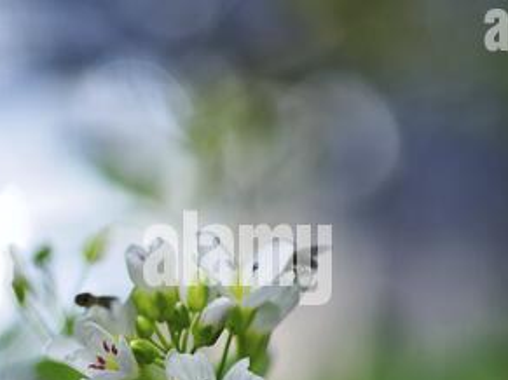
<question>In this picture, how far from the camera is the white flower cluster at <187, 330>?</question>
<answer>216 mm</answer>
